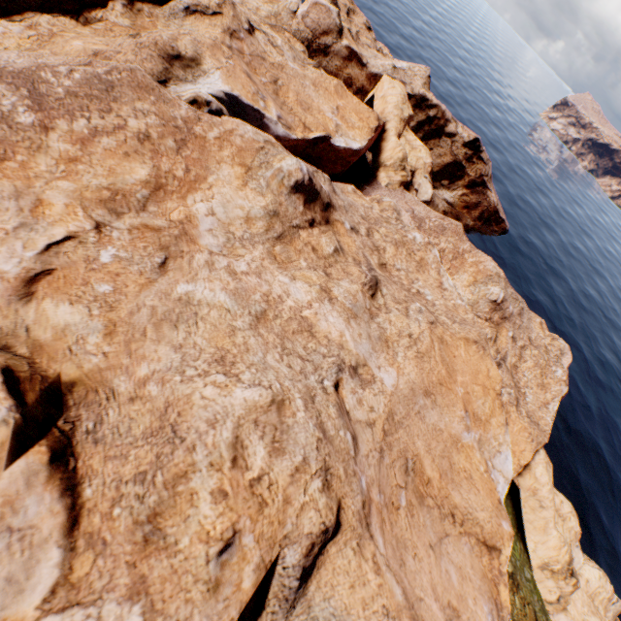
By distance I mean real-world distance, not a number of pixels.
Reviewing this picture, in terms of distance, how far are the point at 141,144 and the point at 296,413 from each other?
55.0 ft

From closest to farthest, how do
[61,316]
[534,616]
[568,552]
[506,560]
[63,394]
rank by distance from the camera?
[63,394] < [61,316] < [506,560] < [534,616] < [568,552]

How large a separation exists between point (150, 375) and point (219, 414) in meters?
3.31

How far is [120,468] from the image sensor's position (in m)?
10.4

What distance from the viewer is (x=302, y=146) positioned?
1183 inches

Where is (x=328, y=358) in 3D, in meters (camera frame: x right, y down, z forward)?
(0.95, 2.53, 16.38)

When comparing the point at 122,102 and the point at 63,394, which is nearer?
the point at 63,394

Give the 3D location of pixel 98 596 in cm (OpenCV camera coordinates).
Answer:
(-598, 806, 876)

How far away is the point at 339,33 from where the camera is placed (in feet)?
146

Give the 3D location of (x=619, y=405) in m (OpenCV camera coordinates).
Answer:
(55.40, 16.96, 55.66)

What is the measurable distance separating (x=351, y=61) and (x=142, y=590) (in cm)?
5894

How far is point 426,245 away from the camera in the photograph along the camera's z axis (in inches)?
1123

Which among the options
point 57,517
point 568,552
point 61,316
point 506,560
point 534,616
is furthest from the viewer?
point 568,552

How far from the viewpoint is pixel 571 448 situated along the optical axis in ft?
141

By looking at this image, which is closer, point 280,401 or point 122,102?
point 280,401

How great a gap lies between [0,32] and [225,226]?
61.6 ft

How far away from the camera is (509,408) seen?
31.2 m

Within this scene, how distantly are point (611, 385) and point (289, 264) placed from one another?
7058 centimetres

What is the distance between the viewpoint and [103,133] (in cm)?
1622

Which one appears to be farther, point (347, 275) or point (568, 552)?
point (568, 552)

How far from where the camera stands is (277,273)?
18.8 metres

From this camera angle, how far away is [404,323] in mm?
20438

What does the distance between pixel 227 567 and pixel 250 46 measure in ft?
134
